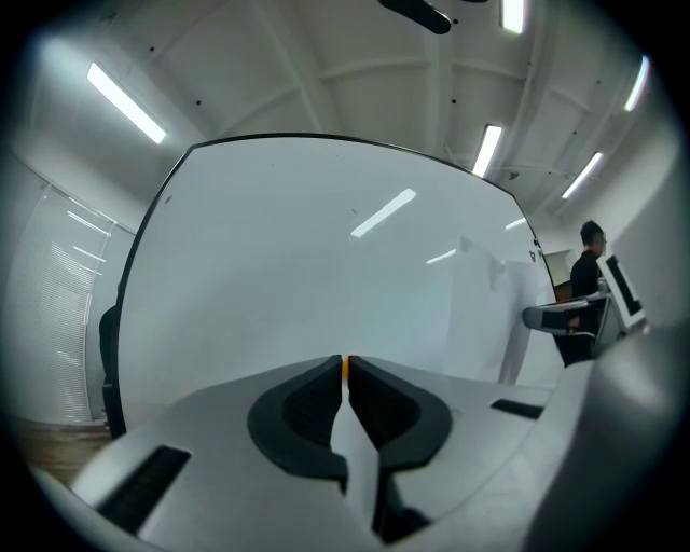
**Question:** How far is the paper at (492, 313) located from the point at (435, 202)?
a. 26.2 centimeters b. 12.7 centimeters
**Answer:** a

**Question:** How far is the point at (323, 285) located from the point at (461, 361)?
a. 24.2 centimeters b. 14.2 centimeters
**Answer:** a

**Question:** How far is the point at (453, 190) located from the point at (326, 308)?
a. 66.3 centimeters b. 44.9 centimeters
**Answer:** b

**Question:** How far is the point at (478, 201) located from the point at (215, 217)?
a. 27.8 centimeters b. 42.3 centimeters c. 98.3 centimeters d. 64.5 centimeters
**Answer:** d

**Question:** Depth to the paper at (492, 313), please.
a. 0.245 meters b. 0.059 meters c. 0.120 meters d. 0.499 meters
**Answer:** a

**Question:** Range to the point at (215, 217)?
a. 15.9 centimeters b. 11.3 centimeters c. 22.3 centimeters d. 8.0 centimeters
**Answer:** c

